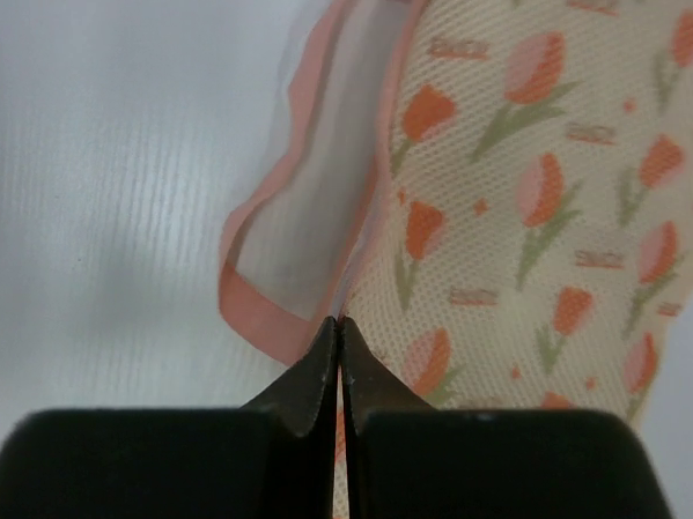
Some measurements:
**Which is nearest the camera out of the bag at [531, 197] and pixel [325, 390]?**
Pixel [325, 390], it seems.

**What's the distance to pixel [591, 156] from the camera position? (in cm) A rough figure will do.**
Estimated at 21 cm.

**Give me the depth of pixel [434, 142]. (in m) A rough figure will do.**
The depth is 0.20 m.

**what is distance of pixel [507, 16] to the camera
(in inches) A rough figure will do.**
8 in from the camera.

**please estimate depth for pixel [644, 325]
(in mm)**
I'd say 237 mm.

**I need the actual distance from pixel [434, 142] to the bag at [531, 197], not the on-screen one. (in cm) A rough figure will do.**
About 5 cm apart.

